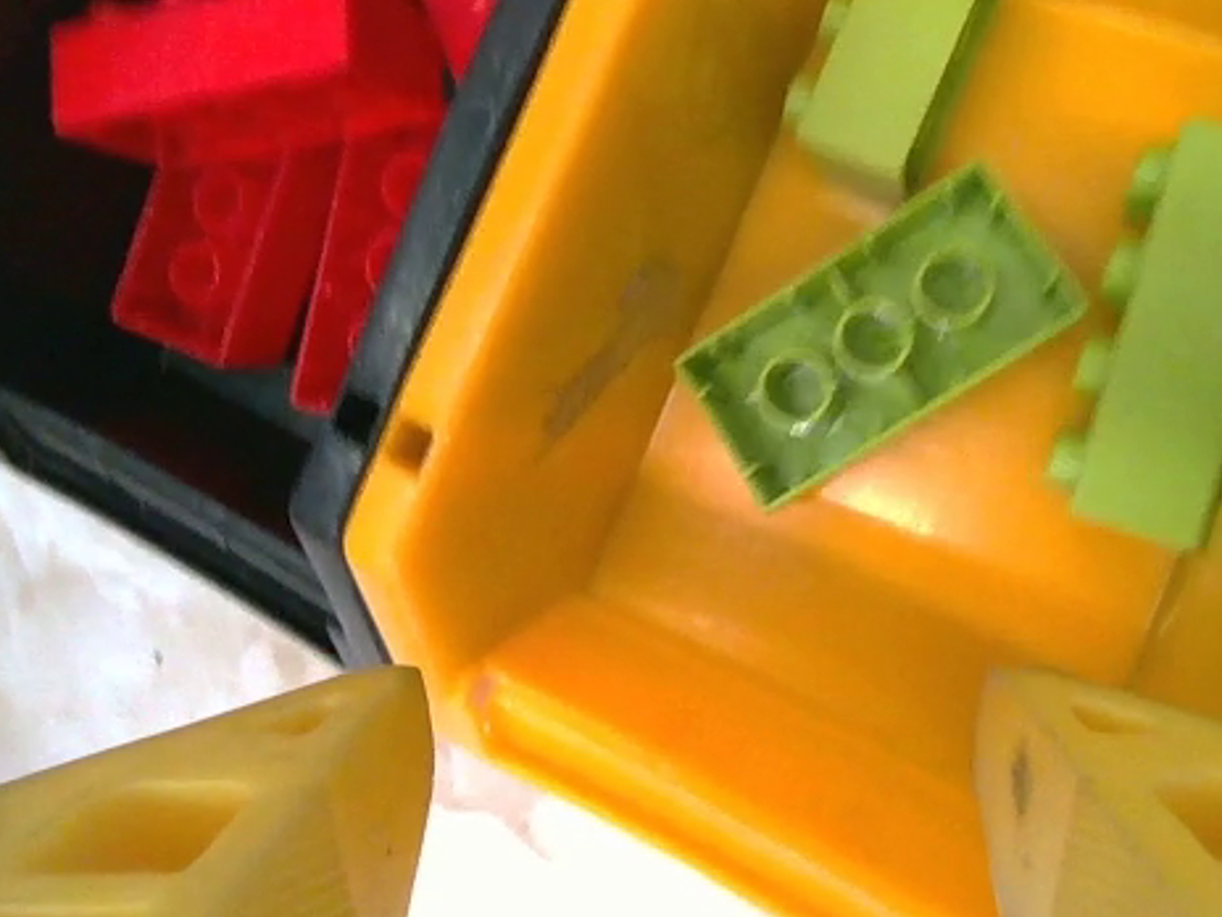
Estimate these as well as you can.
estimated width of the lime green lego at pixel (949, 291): 1.2 inches
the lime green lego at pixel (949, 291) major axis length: 2.4 inches
